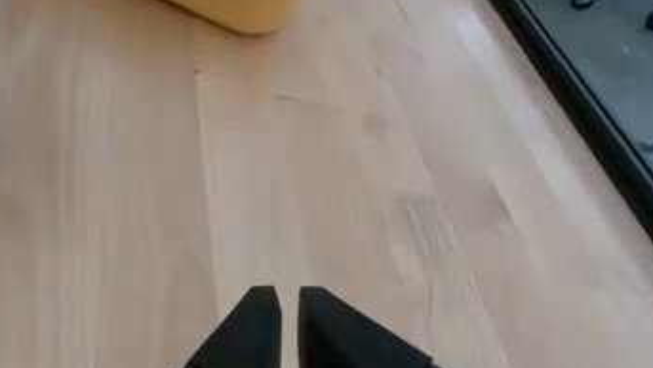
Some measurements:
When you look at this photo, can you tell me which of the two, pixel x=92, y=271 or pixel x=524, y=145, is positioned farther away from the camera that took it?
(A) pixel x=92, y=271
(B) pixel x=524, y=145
B
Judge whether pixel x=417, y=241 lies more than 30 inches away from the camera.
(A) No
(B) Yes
A
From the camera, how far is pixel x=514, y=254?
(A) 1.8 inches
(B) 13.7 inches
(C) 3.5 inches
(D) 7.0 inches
B
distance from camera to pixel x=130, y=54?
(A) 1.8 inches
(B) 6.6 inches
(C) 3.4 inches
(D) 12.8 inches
D
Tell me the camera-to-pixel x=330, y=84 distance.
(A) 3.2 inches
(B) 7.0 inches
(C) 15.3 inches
C
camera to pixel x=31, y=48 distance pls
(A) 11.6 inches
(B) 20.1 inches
A
